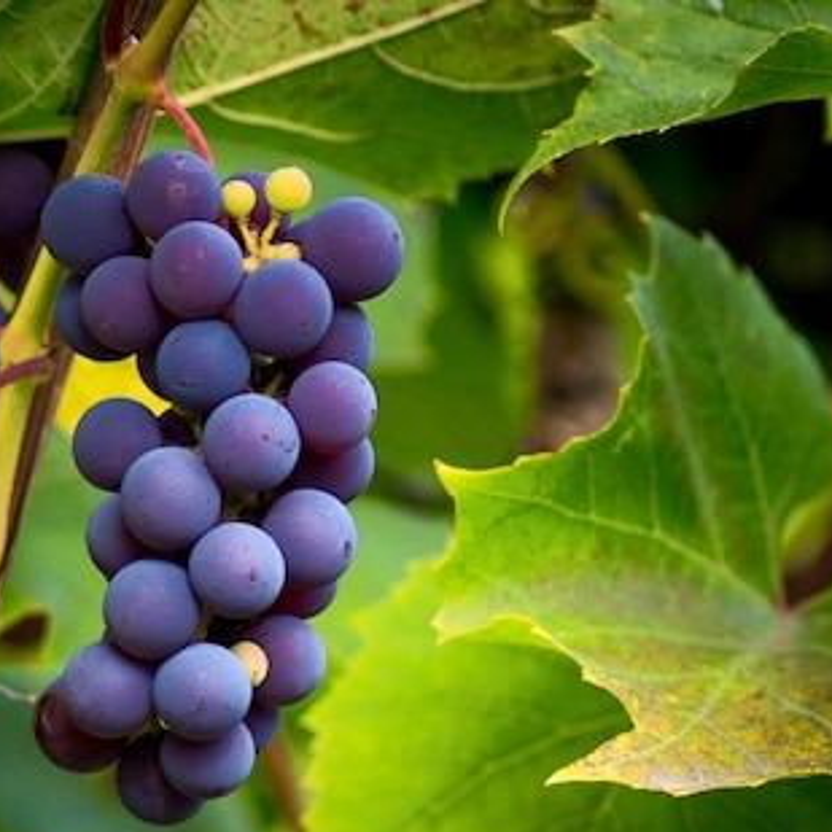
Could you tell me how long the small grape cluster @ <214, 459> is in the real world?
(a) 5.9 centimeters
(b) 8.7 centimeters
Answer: b
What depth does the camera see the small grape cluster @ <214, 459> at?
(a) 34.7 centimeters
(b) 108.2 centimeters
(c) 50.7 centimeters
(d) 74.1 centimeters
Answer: a
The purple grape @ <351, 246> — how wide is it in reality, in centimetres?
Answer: 1.3 centimeters
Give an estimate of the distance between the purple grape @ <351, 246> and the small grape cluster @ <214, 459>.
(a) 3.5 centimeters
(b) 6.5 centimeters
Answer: a
